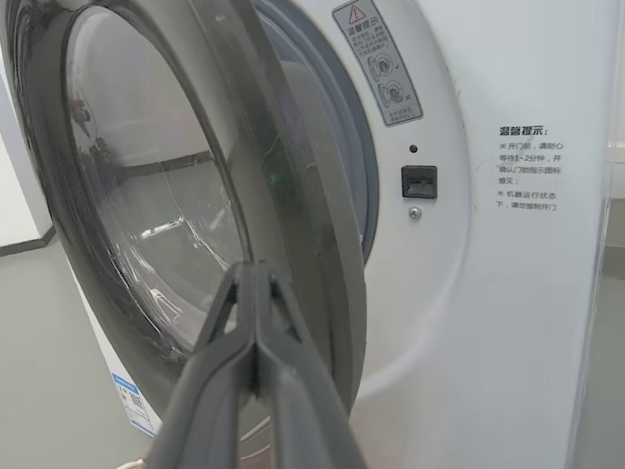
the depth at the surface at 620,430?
26.7 in.

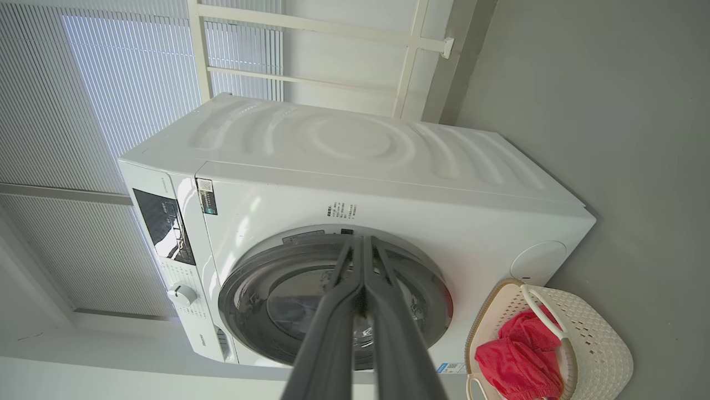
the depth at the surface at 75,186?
58.9 in.

